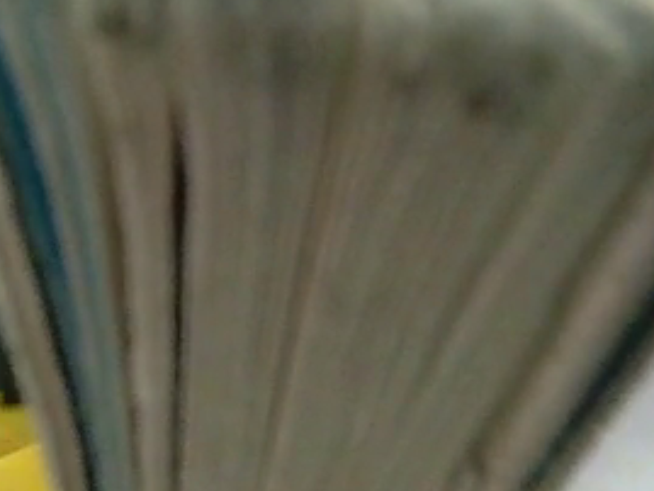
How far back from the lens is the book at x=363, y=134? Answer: ~5.3 cm
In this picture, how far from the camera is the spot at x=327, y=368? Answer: ~5.6 cm
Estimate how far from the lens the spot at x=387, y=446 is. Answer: ~5.7 cm
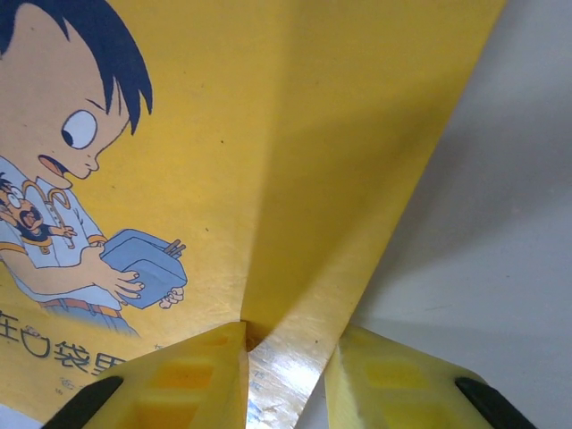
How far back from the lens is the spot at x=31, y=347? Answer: ~12.8 cm
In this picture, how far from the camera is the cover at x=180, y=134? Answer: ~7.1 cm
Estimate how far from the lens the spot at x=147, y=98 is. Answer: ~6.9 cm
